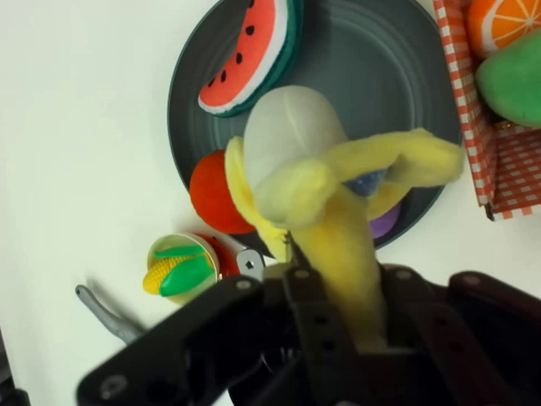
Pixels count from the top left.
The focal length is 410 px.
Question: How far does the camera sit from the banana plush toy seen at (340, 225)? Tell me briefly.
Answer: Approximately 14.4 cm.

Question: Identify the one closer to the camera: pixel (150, 226) or pixel (451, 200). Tell me briefly.
Answer: It's pixel (451, 200).

Question: Determine the additional camera distance of pixel (163, 233) over pixel (489, 65). Tell me briefly.
Answer: Roughly 20.0 cm.

Question: How far is pixel (292, 288) from me, looking through this camera? Tell me briefly.
Answer: The depth is 12.0 cm.

